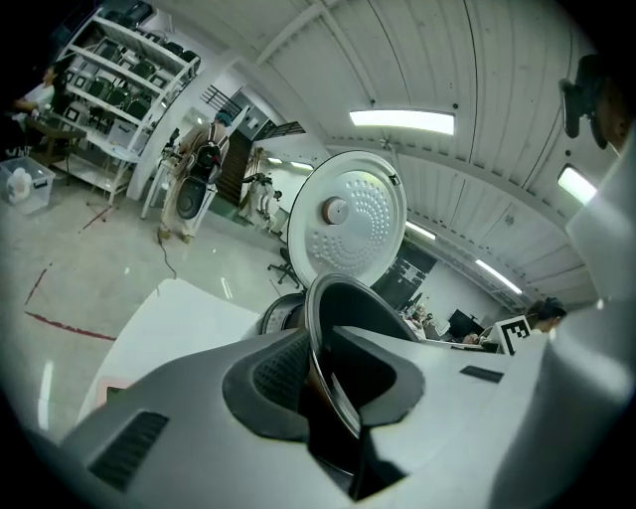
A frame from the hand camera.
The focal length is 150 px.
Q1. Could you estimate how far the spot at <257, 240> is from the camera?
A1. Close to 10.5 ft.

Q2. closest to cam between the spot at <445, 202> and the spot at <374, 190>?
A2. Should be the spot at <374, 190>.

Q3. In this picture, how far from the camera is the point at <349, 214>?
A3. Approximately 0.8 ft.

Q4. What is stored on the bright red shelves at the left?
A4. The shelves are white, not red; they hold assorted dark items.

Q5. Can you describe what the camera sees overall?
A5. A gripper is at a white table in a large indoor workspace, close to a dark pot-like container with a pale panel raised behind it. White shelves loaded with items stand at the left, and robot-like machines are in the background. Long lights hang from the pale ceiling.

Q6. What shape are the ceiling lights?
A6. They are long, narrow rectangles.

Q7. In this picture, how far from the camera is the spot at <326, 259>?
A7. Roughly 0.8 ft from the viewpoint.

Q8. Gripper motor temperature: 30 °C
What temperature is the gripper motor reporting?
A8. 30 °C

